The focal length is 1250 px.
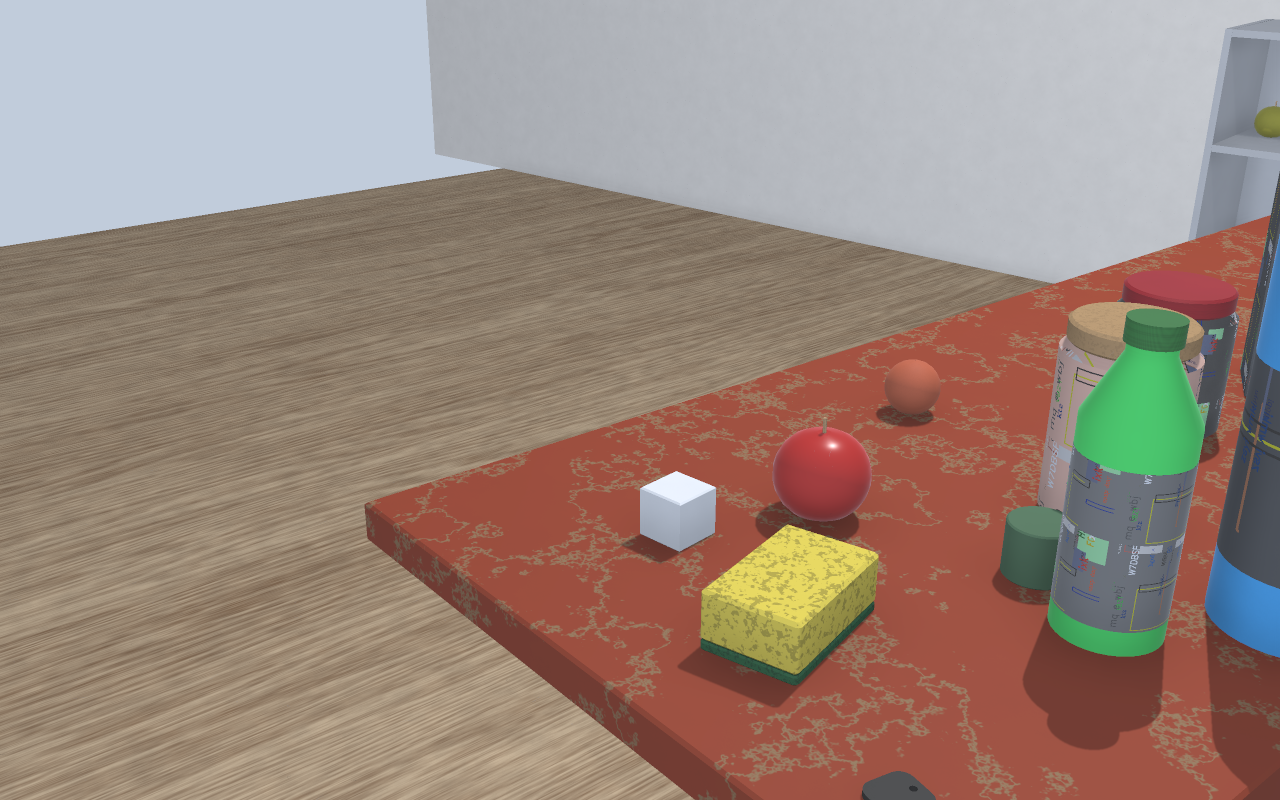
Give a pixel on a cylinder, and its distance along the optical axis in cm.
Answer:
(1031, 546), 72.5 cm

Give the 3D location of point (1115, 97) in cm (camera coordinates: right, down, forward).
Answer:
(147.8, -94.0, 388.7)

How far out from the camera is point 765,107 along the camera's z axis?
15.646 ft

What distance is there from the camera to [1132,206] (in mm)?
3949

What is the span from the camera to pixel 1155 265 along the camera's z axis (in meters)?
1.359

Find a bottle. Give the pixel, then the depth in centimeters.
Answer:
(1128, 494), 63.7 centimeters

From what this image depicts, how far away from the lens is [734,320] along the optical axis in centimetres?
383.4

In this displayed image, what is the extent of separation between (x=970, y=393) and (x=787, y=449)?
28.2 centimetres

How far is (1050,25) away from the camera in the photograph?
3957 mm

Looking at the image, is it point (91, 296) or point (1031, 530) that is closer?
point (1031, 530)

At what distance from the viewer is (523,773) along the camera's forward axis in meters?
1.886

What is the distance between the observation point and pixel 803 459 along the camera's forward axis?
785mm

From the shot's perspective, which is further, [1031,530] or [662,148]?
[662,148]

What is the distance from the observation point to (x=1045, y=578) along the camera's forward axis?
0.730 metres

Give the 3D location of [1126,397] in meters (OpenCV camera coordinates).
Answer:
(0.245, -0.001, 0.631)

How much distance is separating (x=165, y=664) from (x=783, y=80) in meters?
3.312

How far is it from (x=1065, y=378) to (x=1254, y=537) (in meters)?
0.152

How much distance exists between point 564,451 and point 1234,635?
1.482ft

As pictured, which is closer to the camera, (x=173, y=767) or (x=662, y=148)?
(x=173, y=767)
